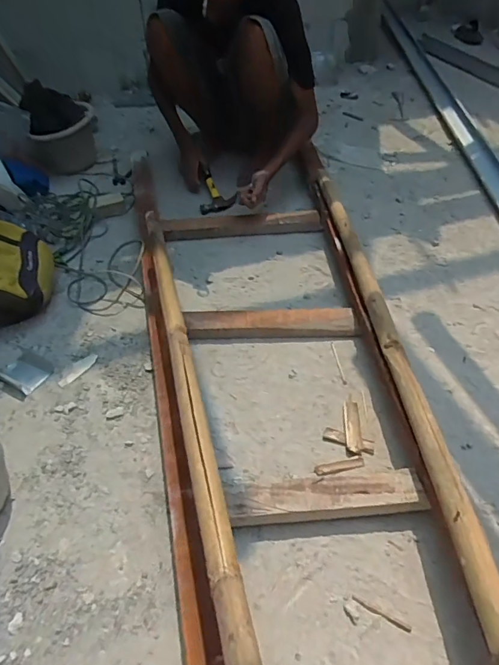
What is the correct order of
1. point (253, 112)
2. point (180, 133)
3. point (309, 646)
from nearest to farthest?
point (309, 646)
point (253, 112)
point (180, 133)

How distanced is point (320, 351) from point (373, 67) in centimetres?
185.0

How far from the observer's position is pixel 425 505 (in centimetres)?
73.6

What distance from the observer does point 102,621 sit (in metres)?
0.67

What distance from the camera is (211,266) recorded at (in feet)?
4.03

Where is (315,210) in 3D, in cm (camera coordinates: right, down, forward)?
(19.6, -36.4, 134.2)

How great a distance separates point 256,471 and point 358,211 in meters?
0.90

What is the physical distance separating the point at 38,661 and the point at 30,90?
143.4cm

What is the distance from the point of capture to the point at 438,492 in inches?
26.22

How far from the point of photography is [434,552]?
0.72 metres

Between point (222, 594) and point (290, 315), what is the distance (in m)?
0.66

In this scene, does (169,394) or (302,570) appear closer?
(302,570)

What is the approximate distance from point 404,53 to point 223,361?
216.4 cm

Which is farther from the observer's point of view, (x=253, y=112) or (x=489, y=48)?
(x=489, y=48)

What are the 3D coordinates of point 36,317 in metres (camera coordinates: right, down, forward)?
(-0.516, -0.037, 1.096)

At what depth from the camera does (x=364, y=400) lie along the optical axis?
3.023 feet

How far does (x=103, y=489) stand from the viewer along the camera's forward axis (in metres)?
0.81

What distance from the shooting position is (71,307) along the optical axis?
3.699ft

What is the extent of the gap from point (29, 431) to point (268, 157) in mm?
1167

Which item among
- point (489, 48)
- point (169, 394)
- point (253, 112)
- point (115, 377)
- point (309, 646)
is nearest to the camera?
point (309, 646)

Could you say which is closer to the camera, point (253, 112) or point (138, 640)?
point (138, 640)

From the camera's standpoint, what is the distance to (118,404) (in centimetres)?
92.5

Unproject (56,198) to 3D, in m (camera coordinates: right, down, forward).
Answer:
(-0.603, -0.417, 1.409)
